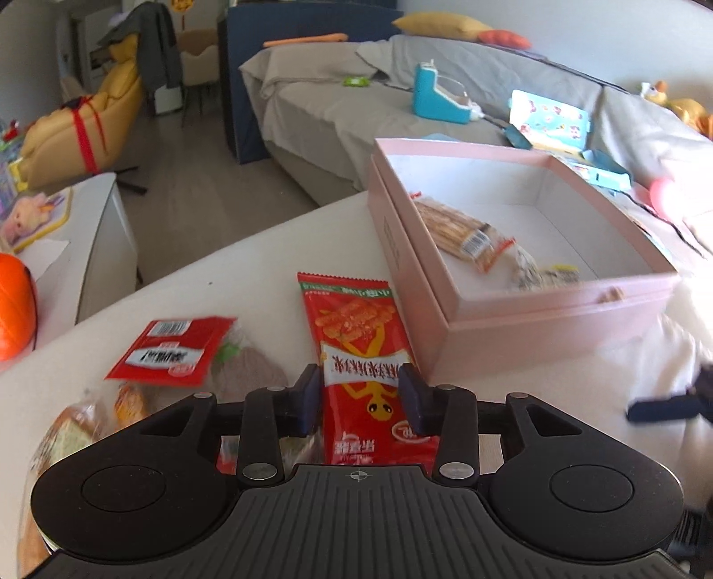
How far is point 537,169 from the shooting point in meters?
0.293

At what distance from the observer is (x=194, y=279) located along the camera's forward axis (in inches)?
8.81

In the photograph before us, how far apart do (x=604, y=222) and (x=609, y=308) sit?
123mm

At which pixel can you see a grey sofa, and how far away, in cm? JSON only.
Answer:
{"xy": [400, 102], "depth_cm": 98.0}

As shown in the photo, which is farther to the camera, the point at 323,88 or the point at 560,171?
the point at 323,88

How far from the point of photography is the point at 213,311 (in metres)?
0.204

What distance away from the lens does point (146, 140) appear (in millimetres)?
2127

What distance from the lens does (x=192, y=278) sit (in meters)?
0.225

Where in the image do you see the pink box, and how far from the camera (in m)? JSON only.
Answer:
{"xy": [557, 302], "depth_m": 0.143}

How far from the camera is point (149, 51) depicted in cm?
96.7

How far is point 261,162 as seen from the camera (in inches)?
64.96

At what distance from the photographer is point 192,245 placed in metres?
1.112

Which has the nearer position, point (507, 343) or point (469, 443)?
point (469, 443)

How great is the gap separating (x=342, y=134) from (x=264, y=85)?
0.667 m

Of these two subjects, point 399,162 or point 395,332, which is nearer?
point 395,332

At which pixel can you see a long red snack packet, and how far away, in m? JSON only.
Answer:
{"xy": [357, 338], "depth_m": 0.166}

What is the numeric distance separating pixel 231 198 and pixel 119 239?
0.756m

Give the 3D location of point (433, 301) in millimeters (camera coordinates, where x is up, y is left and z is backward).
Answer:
(-4, -35, -152)

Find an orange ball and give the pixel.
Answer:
[13,307]

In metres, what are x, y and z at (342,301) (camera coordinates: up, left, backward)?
(-0.004, 0.009, -0.192)

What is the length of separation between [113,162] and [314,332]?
1701mm
